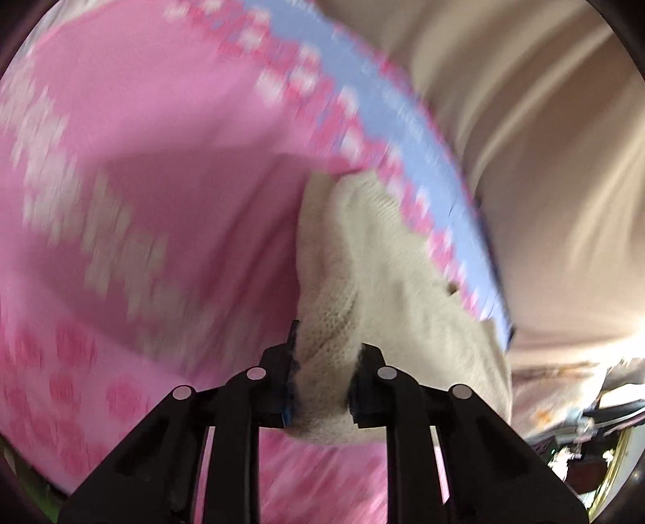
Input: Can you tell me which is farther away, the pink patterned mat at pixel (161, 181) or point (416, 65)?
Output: Depth comparison of the pink patterned mat at pixel (161, 181) and point (416, 65): the farther is point (416, 65).
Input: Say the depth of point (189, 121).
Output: The distance between the lens and point (189, 121) is 15.1 centimetres.
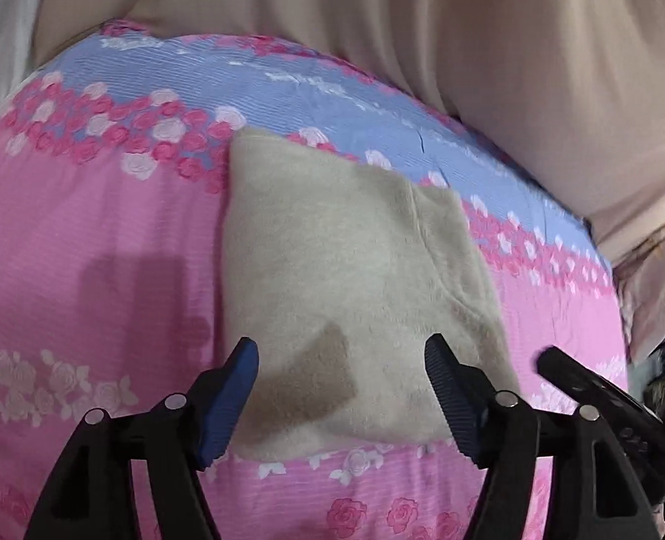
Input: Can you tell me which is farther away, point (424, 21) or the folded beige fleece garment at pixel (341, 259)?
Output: Depth comparison of point (424, 21) and the folded beige fleece garment at pixel (341, 259): the farther is point (424, 21).
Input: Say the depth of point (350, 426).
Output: The distance between the lens and point (350, 426) is 16.6 centimetres.
